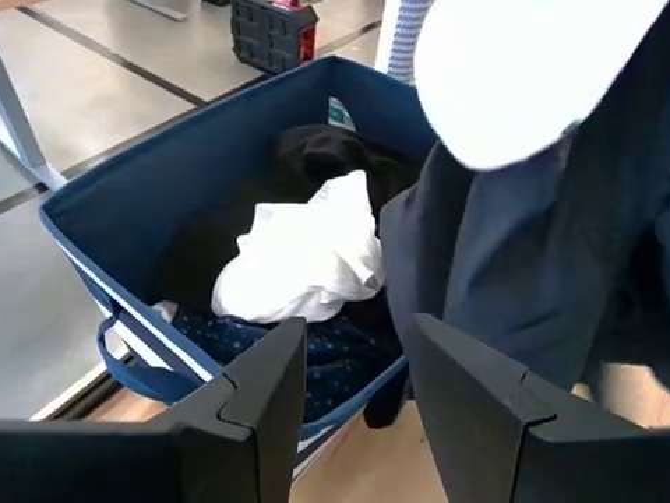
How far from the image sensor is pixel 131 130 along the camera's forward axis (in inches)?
86.99

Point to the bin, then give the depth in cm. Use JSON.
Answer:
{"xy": [141, 182], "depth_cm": 40.4}

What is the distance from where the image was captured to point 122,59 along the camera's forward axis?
2.73m

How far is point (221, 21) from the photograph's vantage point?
128.40 inches

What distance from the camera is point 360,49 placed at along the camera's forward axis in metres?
3.06

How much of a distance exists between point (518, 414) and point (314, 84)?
0.51 meters

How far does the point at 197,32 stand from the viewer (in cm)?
309.5

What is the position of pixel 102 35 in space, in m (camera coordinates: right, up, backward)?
(-1.564, 1.450, -2.946)

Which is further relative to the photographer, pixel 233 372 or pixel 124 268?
pixel 124 268

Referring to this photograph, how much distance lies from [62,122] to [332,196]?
2335 mm

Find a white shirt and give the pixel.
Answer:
[302,259]

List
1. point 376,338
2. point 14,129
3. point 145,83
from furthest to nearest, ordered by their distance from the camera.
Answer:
point 145,83 → point 14,129 → point 376,338

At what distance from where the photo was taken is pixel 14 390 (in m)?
1.25

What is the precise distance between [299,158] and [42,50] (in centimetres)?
310.6

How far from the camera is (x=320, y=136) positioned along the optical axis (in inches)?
18.33

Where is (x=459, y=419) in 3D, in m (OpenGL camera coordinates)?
(0.021, -0.028, -0.076)

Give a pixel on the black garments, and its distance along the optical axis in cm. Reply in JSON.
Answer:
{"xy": [560, 239], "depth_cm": 19.3}

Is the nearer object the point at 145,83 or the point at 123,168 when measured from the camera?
the point at 123,168

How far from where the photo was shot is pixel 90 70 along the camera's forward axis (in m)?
2.60

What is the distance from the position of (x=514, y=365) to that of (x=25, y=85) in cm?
307.9
